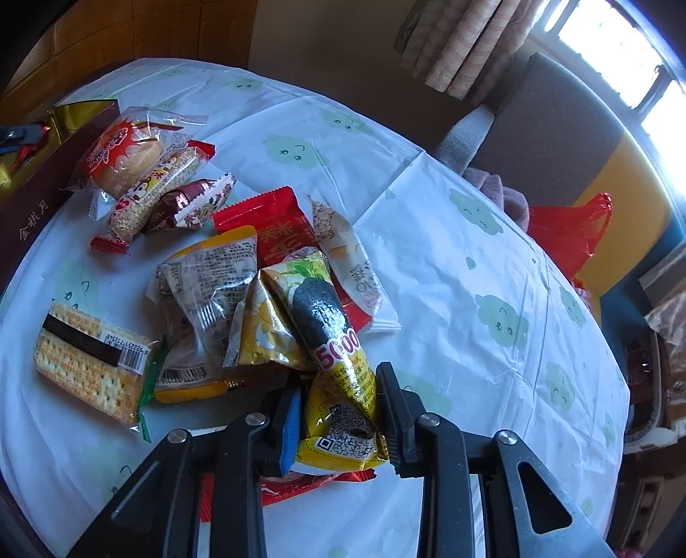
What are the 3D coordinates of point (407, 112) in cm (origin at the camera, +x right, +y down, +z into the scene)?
(30.4, -85.6, 95.6)

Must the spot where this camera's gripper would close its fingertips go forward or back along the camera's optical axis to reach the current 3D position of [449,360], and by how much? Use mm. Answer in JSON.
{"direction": "forward", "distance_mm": 37}

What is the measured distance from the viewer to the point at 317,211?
0.151 meters

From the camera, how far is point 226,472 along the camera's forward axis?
0.168 ft

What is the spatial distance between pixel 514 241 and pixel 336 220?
223 mm

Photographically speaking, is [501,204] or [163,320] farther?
[501,204]

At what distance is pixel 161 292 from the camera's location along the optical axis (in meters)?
0.120

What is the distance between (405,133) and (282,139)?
1.098 meters

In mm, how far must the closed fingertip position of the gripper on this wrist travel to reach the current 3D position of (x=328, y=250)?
66

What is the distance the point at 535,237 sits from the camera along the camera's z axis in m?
0.429

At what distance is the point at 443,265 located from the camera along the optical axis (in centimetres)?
19.9

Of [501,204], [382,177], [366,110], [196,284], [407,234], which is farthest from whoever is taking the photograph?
[366,110]

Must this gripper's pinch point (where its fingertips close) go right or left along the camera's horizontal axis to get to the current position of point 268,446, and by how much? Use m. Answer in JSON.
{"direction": "left", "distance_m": 0.023}

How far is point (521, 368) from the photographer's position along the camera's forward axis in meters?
0.179

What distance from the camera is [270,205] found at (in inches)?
6.69

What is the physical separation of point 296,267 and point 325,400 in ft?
0.181

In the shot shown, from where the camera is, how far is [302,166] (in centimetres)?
20.8

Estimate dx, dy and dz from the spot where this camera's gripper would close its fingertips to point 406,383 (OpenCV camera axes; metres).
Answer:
(0.039, 0.015, 0.023)

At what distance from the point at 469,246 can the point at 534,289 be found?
9.5 cm

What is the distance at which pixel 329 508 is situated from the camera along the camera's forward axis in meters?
0.110

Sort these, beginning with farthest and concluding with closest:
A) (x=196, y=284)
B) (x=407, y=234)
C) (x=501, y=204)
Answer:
(x=501, y=204), (x=407, y=234), (x=196, y=284)

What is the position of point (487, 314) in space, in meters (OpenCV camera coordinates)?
(0.120, 0.012, 0.191)

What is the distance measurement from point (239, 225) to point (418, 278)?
13.0 centimetres

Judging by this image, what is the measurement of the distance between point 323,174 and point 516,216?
0.412 meters

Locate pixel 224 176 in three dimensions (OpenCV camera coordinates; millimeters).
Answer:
(-77, -81, 148)

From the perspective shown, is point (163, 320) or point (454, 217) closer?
point (163, 320)

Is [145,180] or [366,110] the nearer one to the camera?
[145,180]
